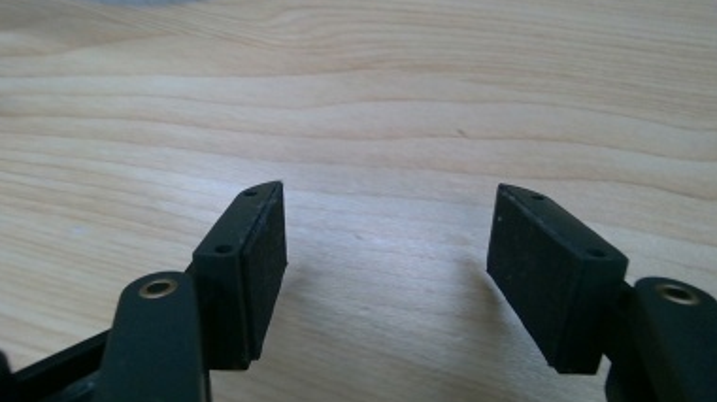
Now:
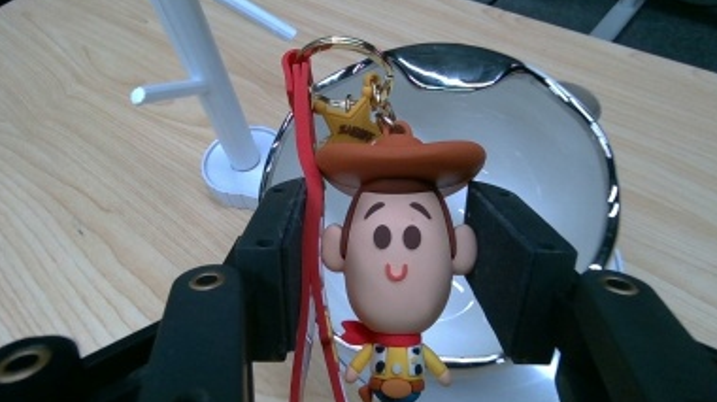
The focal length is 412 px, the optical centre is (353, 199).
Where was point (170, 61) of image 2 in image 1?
out of view
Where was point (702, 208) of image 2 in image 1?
out of view
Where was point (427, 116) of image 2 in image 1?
out of view
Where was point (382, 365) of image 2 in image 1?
out of view
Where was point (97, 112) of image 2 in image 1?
out of view
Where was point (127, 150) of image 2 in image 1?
out of view
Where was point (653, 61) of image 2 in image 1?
out of view
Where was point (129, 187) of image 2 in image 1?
out of view
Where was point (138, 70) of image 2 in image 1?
out of view
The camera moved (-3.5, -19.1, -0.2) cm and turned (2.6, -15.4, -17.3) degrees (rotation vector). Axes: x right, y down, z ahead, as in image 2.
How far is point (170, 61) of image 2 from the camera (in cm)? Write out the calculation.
Match in image 1: out of view, so can't triangulate
Depth ≈ 35.9 cm
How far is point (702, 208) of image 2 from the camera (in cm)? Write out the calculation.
Match in image 1: out of view, so can't triangulate
Depth ≈ 23.7 cm
